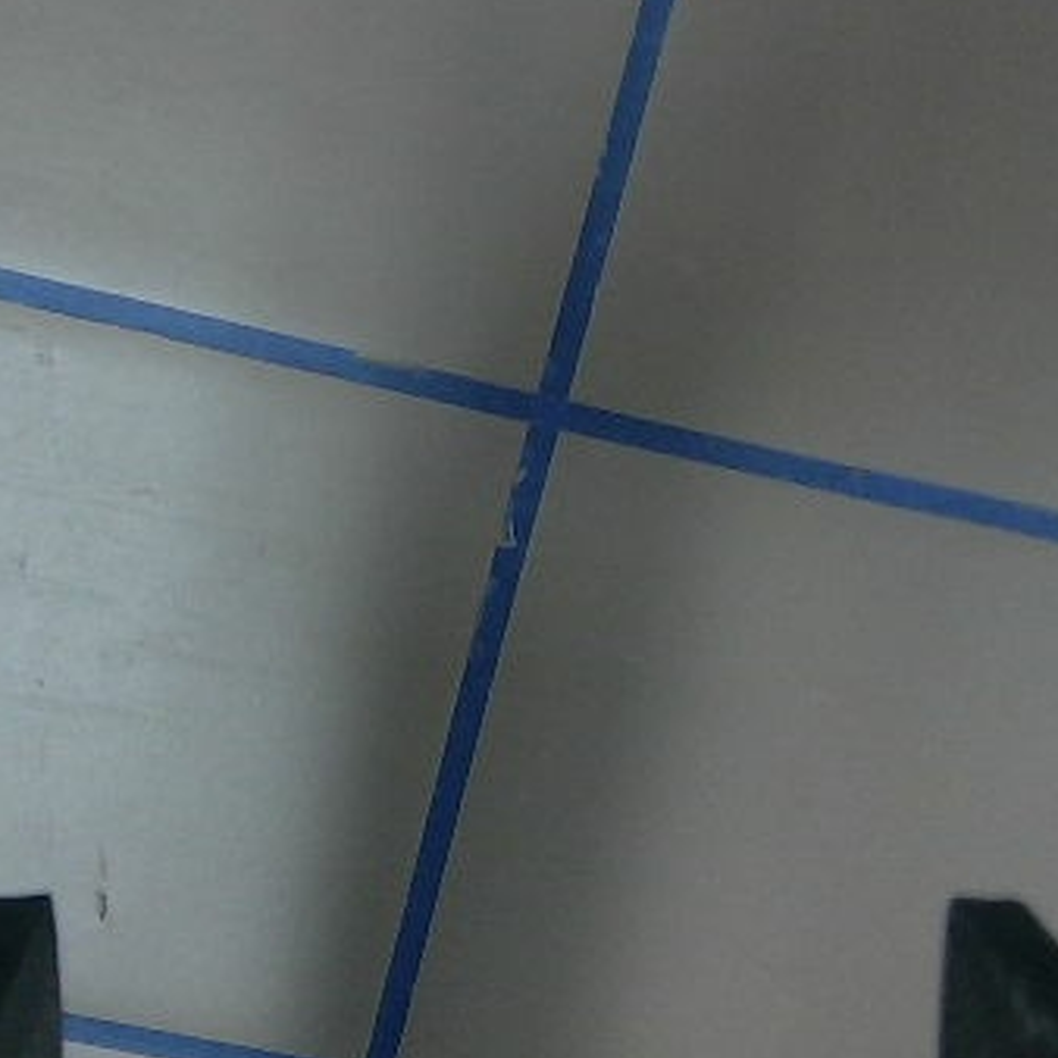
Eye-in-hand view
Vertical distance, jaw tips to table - 31.0 cm
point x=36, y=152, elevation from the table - 0.0 cm
